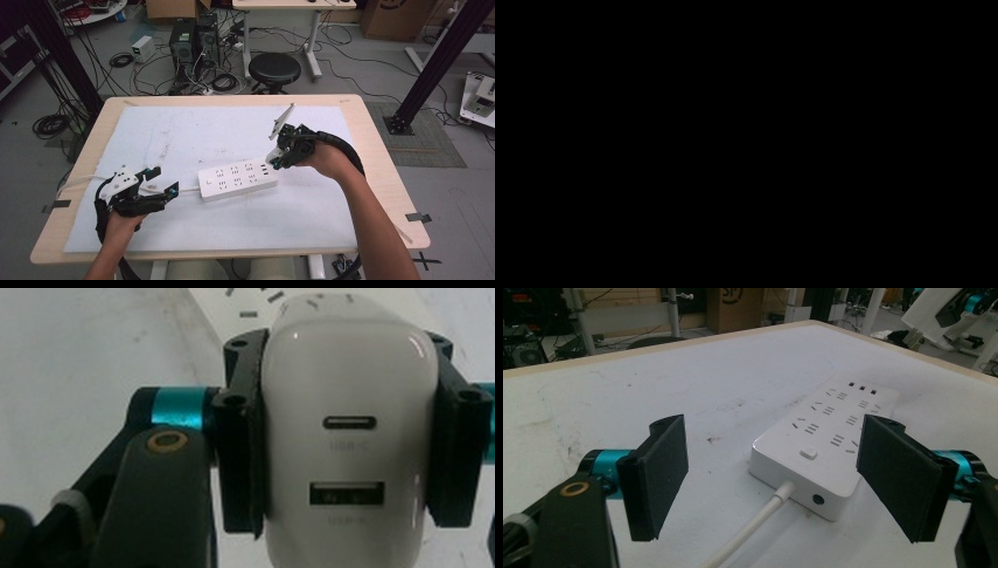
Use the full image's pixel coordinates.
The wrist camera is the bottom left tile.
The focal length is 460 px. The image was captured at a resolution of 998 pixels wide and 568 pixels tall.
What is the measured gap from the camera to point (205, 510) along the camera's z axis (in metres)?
0.064

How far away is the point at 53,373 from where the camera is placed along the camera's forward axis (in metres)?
0.223

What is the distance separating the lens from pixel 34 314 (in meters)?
0.224

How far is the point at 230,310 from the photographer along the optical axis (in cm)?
19.5

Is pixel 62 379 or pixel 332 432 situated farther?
pixel 62 379

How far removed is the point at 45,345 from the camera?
0.223 meters

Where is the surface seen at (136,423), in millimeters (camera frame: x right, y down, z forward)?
(-22, -1, 94)

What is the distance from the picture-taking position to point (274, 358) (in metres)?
0.089

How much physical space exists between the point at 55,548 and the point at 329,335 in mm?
57

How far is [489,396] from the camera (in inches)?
3.15

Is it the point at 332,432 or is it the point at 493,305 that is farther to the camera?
the point at 493,305

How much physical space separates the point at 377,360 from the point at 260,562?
0.158m

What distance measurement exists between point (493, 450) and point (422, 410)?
1.5 centimetres

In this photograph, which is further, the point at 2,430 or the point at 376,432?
the point at 2,430

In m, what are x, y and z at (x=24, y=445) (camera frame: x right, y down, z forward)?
(-0.101, 0.007, 0.222)

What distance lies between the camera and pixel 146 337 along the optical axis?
0.735 feet

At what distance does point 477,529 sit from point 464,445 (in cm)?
16.6

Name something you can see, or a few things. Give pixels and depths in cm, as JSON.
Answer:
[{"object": "white USB charger", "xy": [344, 436], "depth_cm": 9.1}]
